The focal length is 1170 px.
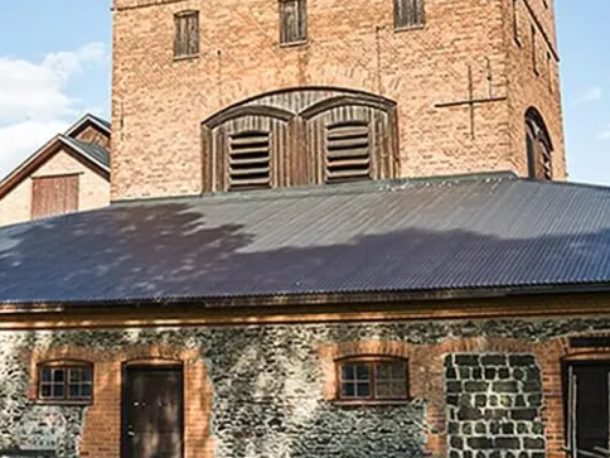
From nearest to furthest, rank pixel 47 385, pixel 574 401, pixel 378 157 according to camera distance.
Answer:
pixel 574 401, pixel 47 385, pixel 378 157

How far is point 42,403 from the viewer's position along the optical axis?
19.1m

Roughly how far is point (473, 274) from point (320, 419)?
3.06 m

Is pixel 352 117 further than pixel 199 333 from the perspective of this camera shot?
Yes

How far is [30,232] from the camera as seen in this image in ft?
78.1

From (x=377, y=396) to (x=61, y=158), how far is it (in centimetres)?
1927

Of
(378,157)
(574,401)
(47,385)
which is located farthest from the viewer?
(378,157)

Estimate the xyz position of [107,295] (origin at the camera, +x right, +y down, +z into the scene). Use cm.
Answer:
(-316, 103, 1850)

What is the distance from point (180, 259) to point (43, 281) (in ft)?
7.75

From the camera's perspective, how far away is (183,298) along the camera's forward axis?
58.7 feet

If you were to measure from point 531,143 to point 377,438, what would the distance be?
1108 centimetres

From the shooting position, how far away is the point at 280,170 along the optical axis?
2547cm

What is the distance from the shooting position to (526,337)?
16.8m

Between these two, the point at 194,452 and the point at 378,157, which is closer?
the point at 194,452

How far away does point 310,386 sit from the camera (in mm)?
17590

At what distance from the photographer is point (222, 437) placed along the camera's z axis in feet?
59.1

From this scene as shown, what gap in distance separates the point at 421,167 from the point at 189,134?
17.8ft

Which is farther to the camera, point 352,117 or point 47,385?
point 352,117

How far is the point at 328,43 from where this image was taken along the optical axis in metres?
25.3

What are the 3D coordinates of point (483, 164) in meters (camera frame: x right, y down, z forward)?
(3.50, -1.35, 23.95)

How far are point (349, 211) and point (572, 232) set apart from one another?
4784 mm

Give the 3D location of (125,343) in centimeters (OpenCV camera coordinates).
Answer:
(-290, 178, 1867)

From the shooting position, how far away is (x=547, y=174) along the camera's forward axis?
27.6 m
